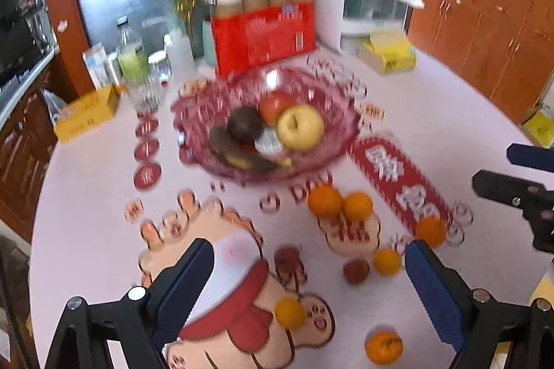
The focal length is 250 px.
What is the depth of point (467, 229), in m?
0.324
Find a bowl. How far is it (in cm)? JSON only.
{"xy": [206, 110], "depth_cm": 39.3}
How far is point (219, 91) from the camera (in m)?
0.414
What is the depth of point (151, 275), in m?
0.260
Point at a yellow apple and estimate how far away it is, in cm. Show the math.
Position in the image: (299, 125)
Endpoints: (284, 144), (317, 111)
Apparent span = sqrt((317 - 284)^2 + (144 - 111)^2) = 47 px
Physical span: about 6.9 cm
Distance = focal length * physical span / apparent span = 250 * 6.9 / 47 = 36.7 cm
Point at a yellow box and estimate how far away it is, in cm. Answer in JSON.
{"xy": [99, 112], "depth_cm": 42.8}
